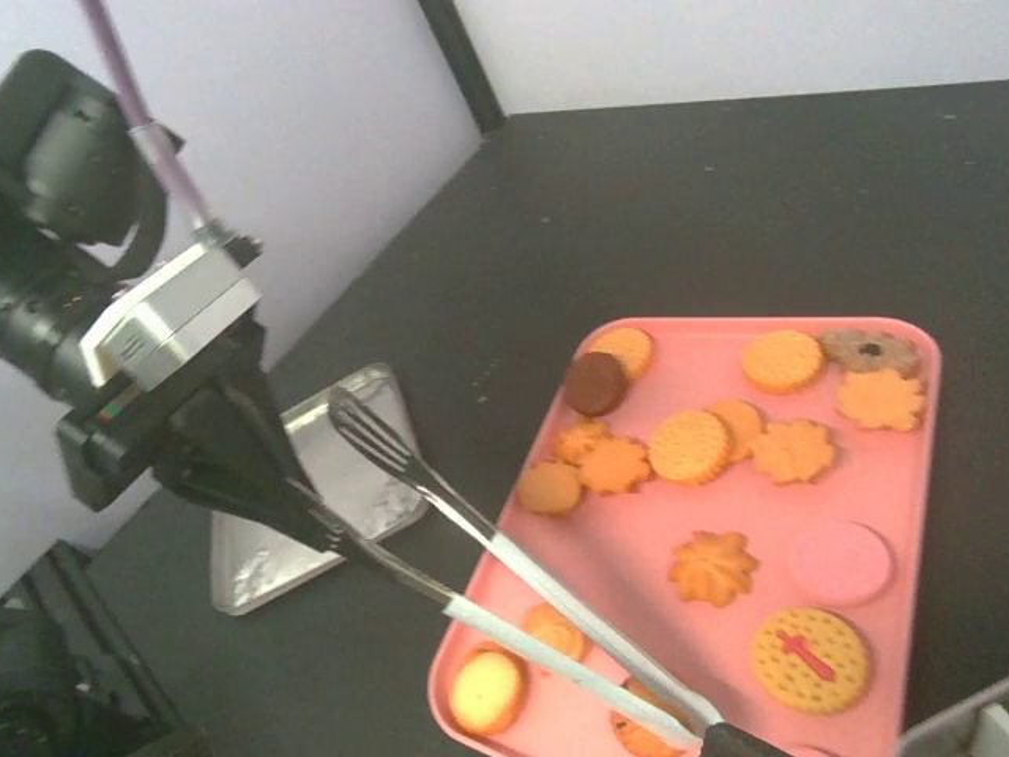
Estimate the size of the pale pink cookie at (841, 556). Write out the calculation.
Physical span ≈ 4.3 cm
Edge pixels: (841, 521), (841, 606)
Span in the image = 606 − 521 = 85 px
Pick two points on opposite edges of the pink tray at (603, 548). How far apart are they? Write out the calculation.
Physical span ≈ 17.1 cm
Edge pixels: (582, 505), (919, 544)
Span in the image = √((919 − 582)² + (544 − 505)²) = 339 px
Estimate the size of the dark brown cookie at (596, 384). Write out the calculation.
Physical span ≈ 4.5 cm
Edge pixels: (581, 414), (611, 355)
Span in the image = √((611 − 581)² + (414 − 355)²) = 66 px
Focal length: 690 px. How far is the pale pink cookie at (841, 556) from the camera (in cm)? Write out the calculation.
Depth = focal length × physical span ÷ span in the image = 690 × 4.3 ÷ 85 = 34.9 cm
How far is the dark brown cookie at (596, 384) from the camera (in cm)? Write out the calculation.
Depth = focal length × physical span ÷ span in the image = 690 × 4.5 ÷ 66 = 47.0 cm
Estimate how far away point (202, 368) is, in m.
0.260
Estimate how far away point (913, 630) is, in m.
0.301
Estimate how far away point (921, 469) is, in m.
0.334
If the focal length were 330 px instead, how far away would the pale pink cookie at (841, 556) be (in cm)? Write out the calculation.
Depth = focal length × physical span ÷ span in the image = 330 × 4.3 ÷ 85 = 16.7 cm
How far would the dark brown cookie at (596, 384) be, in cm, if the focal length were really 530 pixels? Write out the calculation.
Depth = focal length × physical span ÷ span in the image = 530 × 4.5 ÷ 66 = 36.1 cm
